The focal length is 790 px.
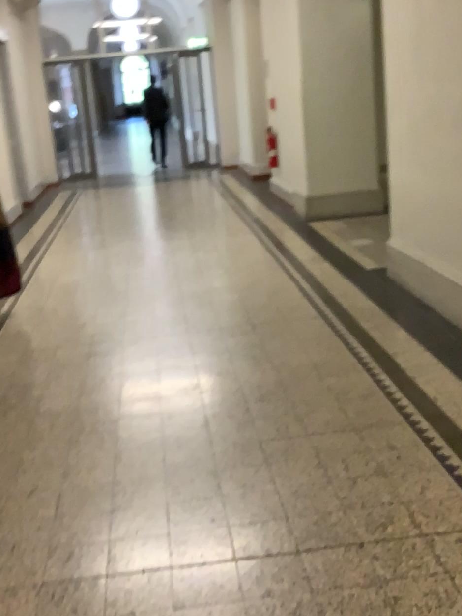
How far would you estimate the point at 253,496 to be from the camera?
115 inches

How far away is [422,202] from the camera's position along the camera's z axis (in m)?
4.86

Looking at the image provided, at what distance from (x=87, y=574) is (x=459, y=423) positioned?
1672mm

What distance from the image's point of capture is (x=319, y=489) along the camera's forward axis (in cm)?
294

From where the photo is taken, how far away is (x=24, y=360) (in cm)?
465

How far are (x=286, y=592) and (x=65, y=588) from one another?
2.21 feet

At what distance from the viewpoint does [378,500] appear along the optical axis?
2.83 meters

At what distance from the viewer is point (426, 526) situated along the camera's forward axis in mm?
2653

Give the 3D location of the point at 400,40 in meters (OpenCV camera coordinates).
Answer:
(1.05, -1.65, 4.83)

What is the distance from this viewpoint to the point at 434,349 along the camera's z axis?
4190 mm

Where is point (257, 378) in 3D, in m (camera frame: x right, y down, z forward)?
(0.13, 0.36, 4.07)

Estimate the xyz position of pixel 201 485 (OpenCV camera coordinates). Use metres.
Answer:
(-0.11, 0.66, 3.03)

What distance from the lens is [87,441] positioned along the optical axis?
3.50 m

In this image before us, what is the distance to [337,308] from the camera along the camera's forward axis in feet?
16.4

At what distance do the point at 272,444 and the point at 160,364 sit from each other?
1.22 meters
